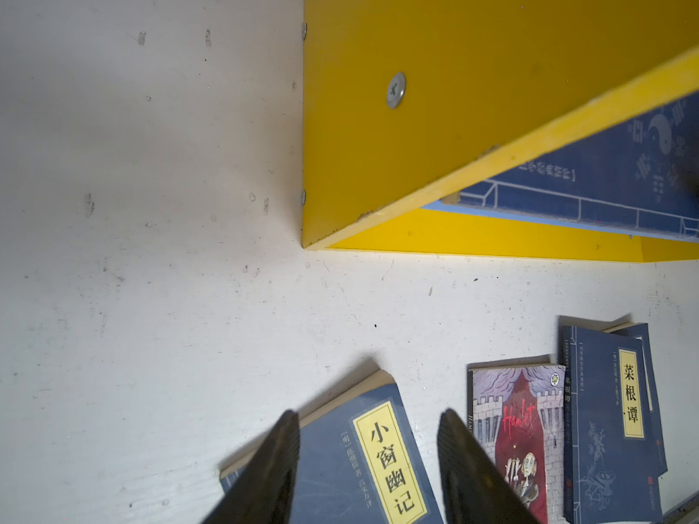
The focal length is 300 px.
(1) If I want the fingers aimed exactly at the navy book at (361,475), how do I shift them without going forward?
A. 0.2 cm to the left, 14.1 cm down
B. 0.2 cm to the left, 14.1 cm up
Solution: A.
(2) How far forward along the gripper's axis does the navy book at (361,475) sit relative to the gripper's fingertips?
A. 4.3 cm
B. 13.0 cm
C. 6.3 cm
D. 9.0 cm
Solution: C.
